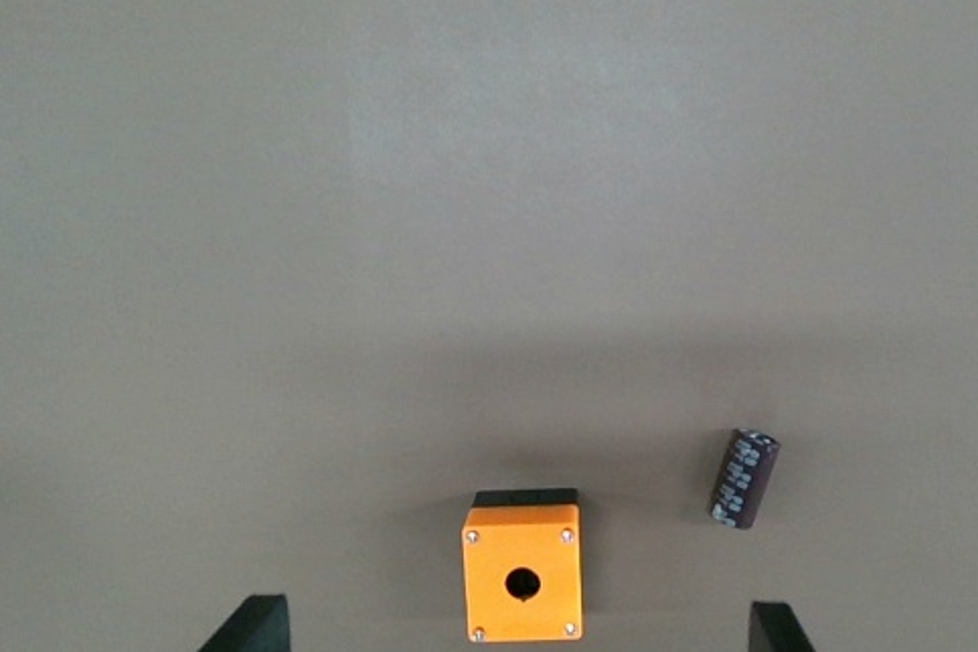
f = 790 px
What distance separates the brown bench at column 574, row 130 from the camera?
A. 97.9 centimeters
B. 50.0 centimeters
B.
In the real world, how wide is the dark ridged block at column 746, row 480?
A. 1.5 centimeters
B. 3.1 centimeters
B.
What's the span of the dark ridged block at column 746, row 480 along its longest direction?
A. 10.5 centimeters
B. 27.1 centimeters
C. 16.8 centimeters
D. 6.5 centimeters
D.
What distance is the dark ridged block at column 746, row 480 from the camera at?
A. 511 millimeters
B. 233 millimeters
A.
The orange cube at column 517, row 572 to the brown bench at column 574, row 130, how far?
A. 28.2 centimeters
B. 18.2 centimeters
A.
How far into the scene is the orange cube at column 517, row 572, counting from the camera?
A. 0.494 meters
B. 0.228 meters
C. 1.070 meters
A.
